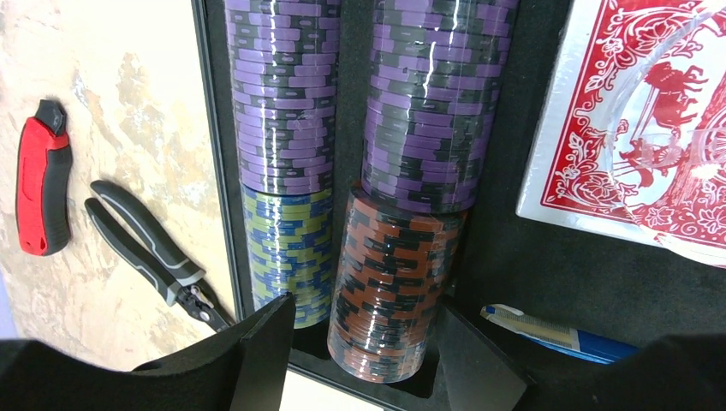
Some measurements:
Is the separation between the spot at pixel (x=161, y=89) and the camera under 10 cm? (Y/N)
N
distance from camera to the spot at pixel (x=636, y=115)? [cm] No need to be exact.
Roughly 9 cm.
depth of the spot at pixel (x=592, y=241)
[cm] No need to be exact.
Approximately 11 cm.
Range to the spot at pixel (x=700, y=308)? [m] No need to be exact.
Approximately 0.11 m.
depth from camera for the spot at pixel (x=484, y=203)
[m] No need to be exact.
Approximately 0.12 m.
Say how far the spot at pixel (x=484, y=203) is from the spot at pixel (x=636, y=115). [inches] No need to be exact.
Roughly 2 in in a straight line.
